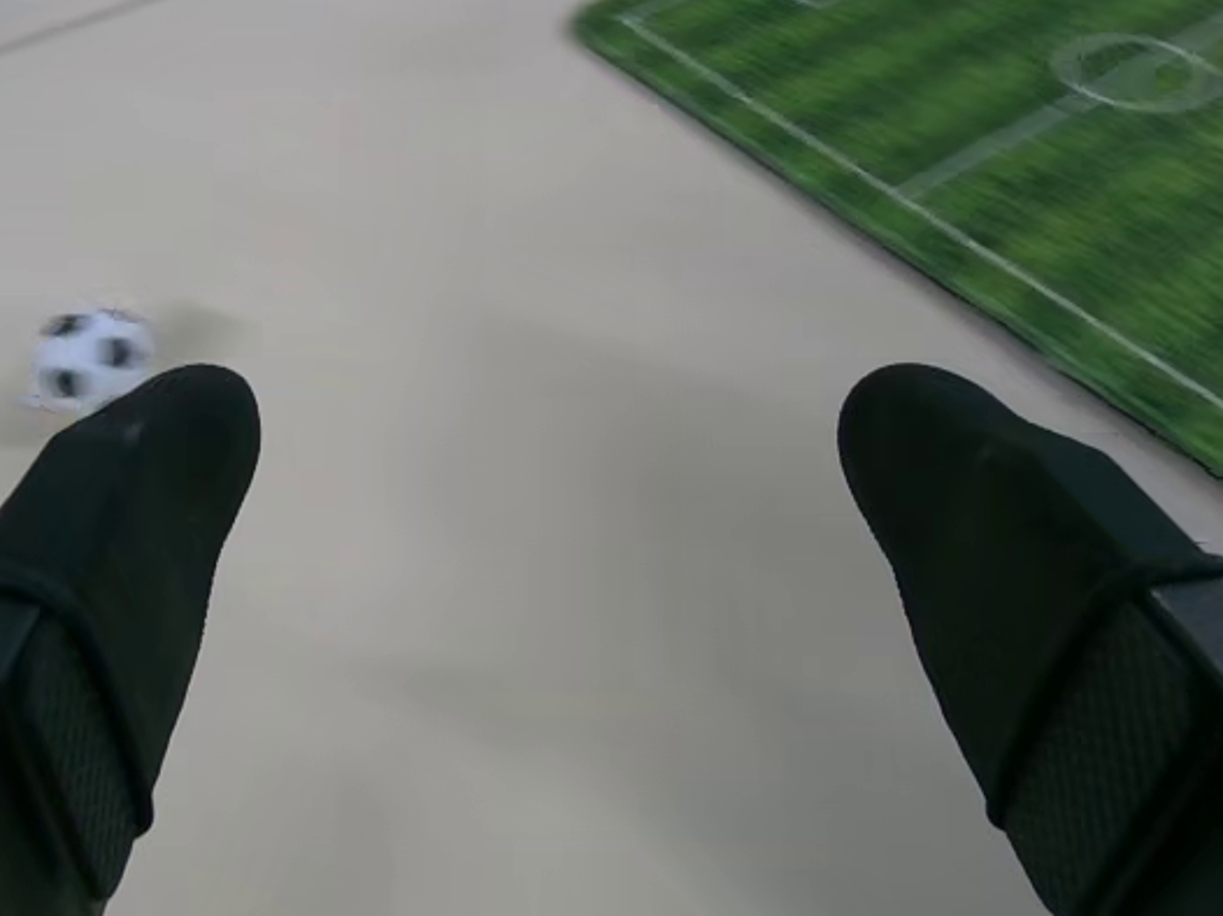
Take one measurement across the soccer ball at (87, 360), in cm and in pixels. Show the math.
True span ≈ 2.2 cm
Edge pixels: (36, 360), (152, 360)
Apparent span = 152 - 36 = 116 px
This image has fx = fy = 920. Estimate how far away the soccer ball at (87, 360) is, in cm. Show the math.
Distance = focal length * true span / apparent span = 920 * 2.2 / 116 = 17.4 cm
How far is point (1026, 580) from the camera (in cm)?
7.2
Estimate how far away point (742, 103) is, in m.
0.256
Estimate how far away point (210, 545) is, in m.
0.090
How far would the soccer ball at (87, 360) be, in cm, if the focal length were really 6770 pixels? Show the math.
Distance = focal length * true span / apparent span = 6770 * 2.2 / 116 = 128.4 cm
